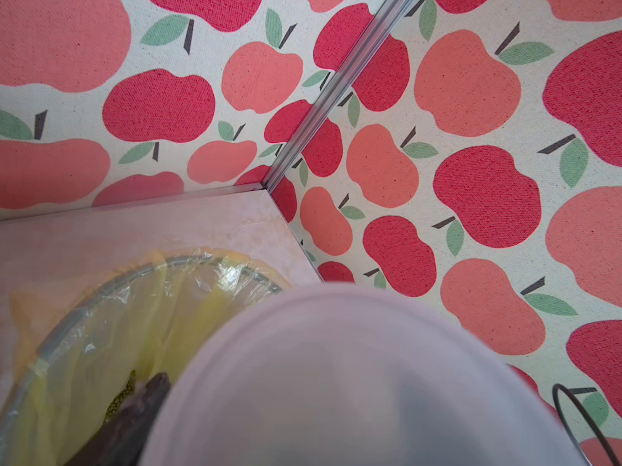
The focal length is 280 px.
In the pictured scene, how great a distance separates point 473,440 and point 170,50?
0.48 metres

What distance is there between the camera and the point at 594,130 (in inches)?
18.02

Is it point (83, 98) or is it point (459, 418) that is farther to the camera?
point (83, 98)

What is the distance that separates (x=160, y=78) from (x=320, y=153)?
0.43m

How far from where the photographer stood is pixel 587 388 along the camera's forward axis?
0.53 m

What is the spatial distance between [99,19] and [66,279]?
33.3cm

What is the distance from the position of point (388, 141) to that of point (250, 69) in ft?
1.07

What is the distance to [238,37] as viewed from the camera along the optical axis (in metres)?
0.43

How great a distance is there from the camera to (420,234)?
0.64 metres

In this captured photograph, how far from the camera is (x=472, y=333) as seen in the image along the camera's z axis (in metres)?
0.62

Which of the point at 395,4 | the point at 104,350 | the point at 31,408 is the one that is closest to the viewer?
the point at 31,408

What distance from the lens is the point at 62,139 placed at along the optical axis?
1.201 ft

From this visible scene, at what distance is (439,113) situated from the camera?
57.0cm

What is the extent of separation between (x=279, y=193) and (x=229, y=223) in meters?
0.25

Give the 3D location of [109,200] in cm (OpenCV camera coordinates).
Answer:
(-38.5, -5.9, 50.4)

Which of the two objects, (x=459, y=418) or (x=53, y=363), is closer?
(x=459, y=418)

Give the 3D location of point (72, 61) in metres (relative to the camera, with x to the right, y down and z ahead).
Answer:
(-0.286, -0.193, 0.307)

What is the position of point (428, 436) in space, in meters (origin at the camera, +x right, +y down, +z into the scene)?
(0.031, 0.051, 0.081)

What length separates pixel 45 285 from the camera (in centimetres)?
37.1

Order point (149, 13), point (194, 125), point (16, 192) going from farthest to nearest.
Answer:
point (194, 125), point (16, 192), point (149, 13)

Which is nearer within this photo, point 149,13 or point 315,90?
point 149,13

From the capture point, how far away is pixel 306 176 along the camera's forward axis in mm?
785

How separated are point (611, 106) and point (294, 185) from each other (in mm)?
613
